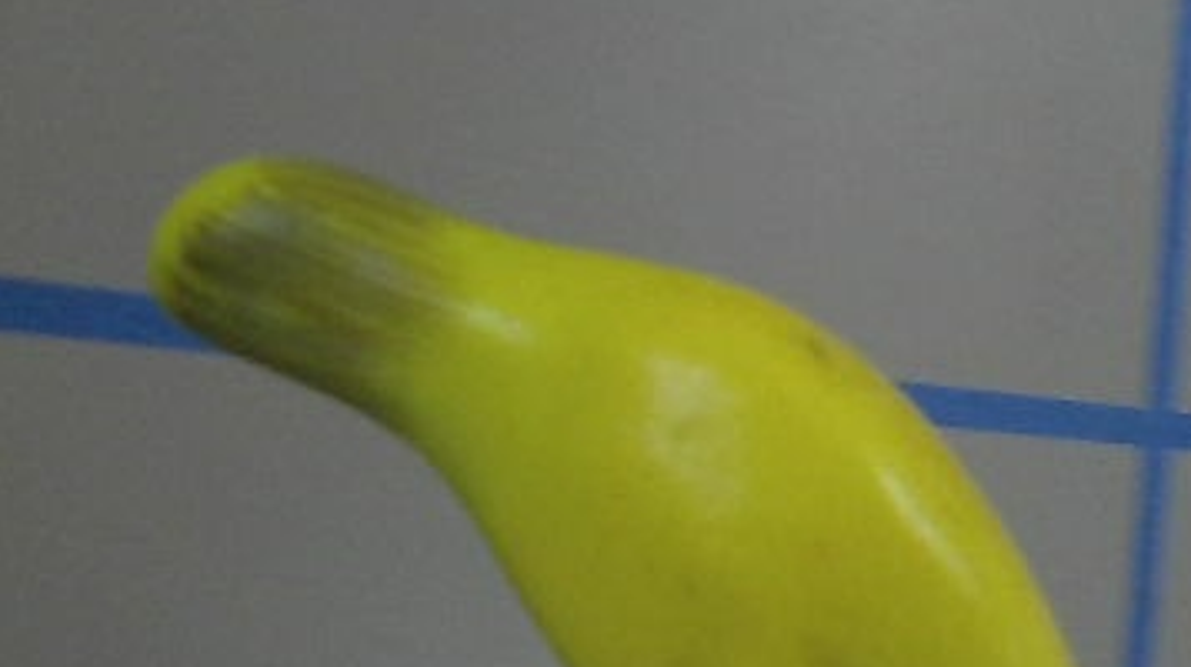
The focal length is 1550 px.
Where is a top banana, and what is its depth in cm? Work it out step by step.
Pixel: (805, 631)
Opposite edges: (559, 652), (887, 384)
Apparent span = sqrt((887 - 559)^2 + (652 - 384)^2) = 424 px
Physical span ≈ 3.7 cm
Distance from the camera = focal length * physical span / apparent span = 1550 * 3.7 / 424 = 13.5 cm
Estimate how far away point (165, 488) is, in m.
0.301
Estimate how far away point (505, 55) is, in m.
0.330
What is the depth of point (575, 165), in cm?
33.7
